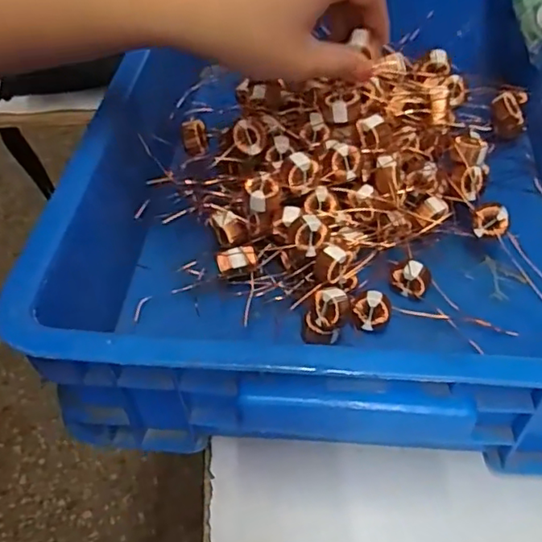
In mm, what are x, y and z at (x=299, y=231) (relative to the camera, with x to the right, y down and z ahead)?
(18, -22, 337)

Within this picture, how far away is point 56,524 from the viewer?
0.996 meters

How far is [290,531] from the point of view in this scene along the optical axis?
27.3 cm

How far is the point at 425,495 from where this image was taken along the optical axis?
0.283 metres

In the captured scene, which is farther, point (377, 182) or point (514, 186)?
point (514, 186)

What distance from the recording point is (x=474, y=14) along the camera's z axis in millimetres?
529

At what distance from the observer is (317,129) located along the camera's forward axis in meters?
0.394

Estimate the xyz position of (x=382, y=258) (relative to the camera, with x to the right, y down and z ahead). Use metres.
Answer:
(0.076, -0.007, 0.380)

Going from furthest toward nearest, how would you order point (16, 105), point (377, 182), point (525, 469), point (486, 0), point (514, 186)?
point (16, 105) > point (486, 0) > point (514, 186) > point (377, 182) > point (525, 469)

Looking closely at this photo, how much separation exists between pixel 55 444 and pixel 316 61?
3.362 feet

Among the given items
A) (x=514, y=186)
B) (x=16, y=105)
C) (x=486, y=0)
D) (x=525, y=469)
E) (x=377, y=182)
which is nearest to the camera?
(x=525, y=469)

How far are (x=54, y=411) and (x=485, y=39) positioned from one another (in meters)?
1.040

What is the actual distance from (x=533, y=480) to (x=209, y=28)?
0.952 ft

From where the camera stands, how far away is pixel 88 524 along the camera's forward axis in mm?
992

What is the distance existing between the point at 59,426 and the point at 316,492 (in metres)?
1.001

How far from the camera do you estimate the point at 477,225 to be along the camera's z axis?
0.371 meters

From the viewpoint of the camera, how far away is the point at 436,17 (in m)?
0.537

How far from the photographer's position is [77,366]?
0.267m

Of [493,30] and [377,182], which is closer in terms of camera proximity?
[377,182]

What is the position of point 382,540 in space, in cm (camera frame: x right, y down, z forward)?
(5.7, 13.8, 26.8)

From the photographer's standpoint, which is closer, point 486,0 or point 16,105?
point 486,0

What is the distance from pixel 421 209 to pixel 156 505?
849 mm

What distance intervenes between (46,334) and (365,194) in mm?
221
